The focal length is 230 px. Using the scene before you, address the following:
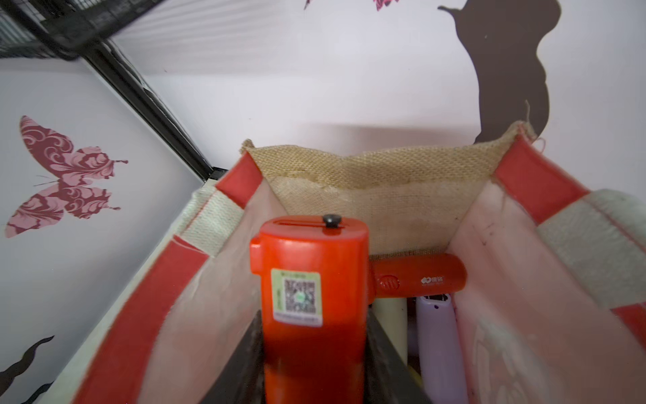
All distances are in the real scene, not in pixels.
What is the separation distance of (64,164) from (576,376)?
634 millimetres

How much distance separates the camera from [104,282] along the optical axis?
1.524 feet

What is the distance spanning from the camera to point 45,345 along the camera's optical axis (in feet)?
1.34

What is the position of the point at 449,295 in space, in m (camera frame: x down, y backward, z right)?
(0.098, -0.234, 0.139)

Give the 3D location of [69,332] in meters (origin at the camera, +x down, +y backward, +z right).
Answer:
(0.248, -0.433, -0.469)

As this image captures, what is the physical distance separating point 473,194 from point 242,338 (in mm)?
159

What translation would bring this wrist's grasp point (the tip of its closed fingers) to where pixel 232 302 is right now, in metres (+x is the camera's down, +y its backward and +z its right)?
(0.038, -0.105, -0.073)

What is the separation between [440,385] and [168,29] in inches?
19.41

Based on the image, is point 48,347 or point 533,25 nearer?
point 533,25

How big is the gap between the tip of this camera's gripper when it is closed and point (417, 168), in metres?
0.10

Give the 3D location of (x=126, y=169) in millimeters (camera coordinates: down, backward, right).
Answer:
(-47, -467, -388)

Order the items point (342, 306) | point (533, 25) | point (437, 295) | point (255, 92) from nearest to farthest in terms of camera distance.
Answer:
point (342, 306)
point (533, 25)
point (437, 295)
point (255, 92)

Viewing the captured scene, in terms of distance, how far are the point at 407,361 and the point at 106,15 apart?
33.7 cm

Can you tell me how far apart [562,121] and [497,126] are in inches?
1.92

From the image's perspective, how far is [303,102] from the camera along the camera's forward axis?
1.039 ft

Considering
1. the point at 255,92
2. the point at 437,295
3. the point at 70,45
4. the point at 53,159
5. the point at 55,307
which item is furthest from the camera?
the point at 55,307

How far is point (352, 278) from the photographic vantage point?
0.07 m

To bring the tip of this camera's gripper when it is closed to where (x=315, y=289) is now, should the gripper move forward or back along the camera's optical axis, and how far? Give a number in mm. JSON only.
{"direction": "back", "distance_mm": 27}

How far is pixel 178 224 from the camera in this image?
0.15 meters

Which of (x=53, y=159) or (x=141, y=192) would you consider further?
(x=141, y=192)

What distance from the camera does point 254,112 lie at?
373mm

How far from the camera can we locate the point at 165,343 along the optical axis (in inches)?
5.77

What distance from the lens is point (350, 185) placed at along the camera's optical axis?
0.522ft

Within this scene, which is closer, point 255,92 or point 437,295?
point 437,295

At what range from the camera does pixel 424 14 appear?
0.20 m

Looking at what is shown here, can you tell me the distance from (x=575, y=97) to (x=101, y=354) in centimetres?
38.6

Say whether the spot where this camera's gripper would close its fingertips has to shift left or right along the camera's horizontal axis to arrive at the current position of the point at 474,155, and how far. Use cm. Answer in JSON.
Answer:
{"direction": "right", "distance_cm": 9.0}
